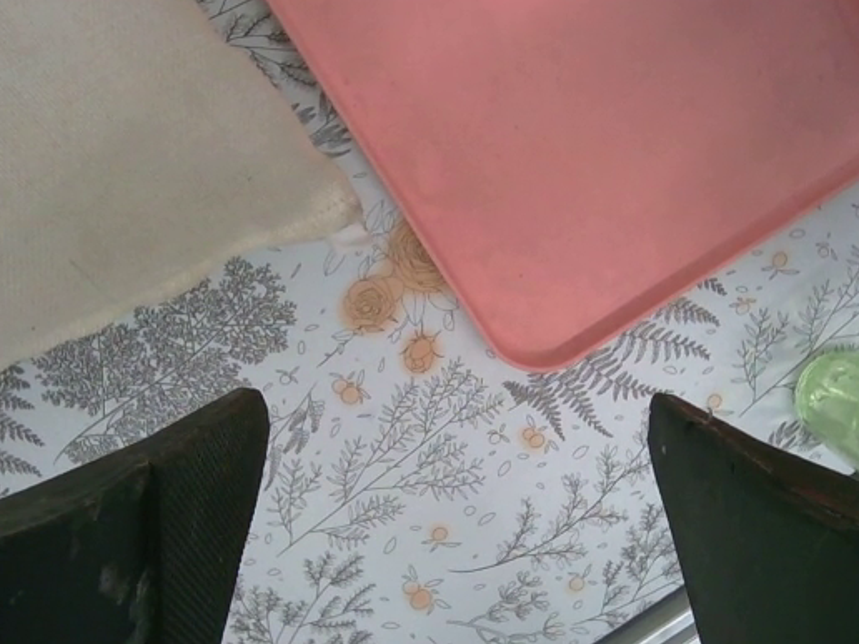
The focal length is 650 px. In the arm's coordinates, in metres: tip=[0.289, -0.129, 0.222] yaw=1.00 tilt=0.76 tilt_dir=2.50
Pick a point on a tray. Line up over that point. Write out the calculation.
Tray: pixel (591, 123)
Where the gripper would land: (435, 313)
Error right in the image: about 0.084 m
Error up in the image: about 0.102 m
Image right, in the arm's axes = (cos(yaw), sin(yaw)) = (cos(1.00), sin(1.00)) = (0.540, 0.841)
Image up, in the arm's axes = (-sin(yaw), cos(yaw)) = (-0.841, 0.540)
Move = error right * image right + error up * image up = 0.084 * (0.540, 0.841) + 0.102 * (-0.841, 0.540) = (-0.040, 0.126) m
New position = tip + move = (0.289, -0.129) + (-0.040, 0.126) = (0.249, -0.003) m
Length of the move = sqrt((-0.040)^2 + 0.126^2) = 0.132 m
Lined up before moving (within 0.02 m)? 0.132 >= 0.02, so no
